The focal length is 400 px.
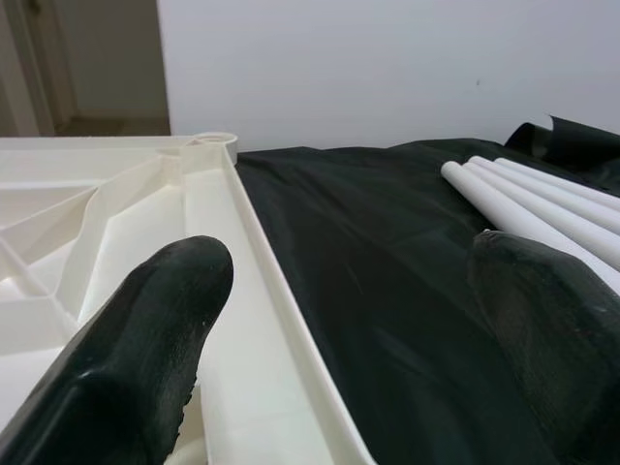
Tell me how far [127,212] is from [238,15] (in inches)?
11.58

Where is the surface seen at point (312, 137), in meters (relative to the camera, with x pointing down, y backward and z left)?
(-0.133, -0.556, 0.000)

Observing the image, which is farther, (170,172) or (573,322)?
(170,172)

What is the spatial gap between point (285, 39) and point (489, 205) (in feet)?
1.070

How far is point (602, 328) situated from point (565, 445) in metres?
0.022

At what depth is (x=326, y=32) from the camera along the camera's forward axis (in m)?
0.520

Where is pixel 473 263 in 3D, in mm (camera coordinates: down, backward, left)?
(8, -99, -40)

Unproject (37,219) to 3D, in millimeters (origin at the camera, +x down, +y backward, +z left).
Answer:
(-9, -298, 209)

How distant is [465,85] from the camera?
617 millimetres

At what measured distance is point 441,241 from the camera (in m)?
0.372

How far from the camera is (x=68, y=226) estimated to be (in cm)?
30.1

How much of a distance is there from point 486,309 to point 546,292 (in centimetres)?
2.4

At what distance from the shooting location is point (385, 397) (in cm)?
20.2

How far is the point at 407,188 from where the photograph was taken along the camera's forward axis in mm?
512

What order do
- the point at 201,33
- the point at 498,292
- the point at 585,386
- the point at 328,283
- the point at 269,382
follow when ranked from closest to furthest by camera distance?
the point at 585,386
the point at 498,292
the point at 269,382
the point at 328,283
the point at 201,33

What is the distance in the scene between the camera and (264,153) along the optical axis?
1.776 feet

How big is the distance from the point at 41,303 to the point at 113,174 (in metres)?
0.179

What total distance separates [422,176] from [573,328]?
1.695ft

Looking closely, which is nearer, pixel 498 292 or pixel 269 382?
pixel 498 292

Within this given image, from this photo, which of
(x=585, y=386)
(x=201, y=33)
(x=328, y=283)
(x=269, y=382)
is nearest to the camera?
(x=585, y=386)

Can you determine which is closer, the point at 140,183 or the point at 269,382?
the point at 269,382

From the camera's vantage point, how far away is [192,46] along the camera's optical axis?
0.475m

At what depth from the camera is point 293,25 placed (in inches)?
19.82
